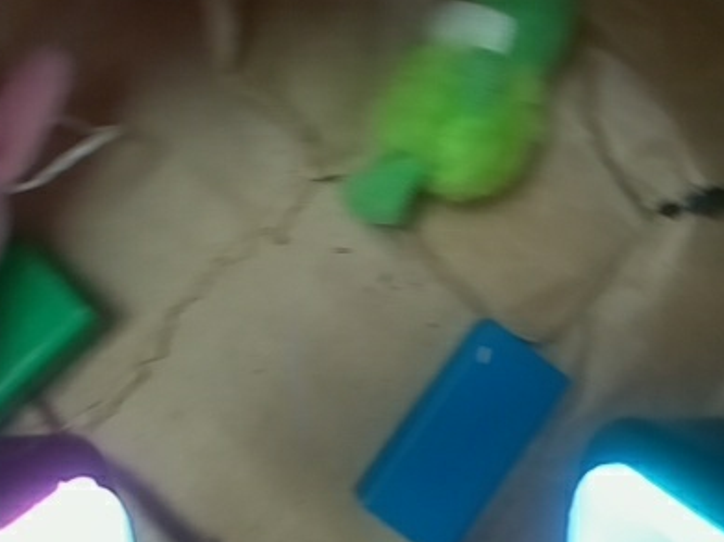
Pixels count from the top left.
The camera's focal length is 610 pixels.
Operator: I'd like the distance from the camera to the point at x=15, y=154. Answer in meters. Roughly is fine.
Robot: 0.13 m.
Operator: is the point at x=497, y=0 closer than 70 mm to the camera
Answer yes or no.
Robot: No.
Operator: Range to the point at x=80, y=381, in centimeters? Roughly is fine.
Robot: 17 cm.
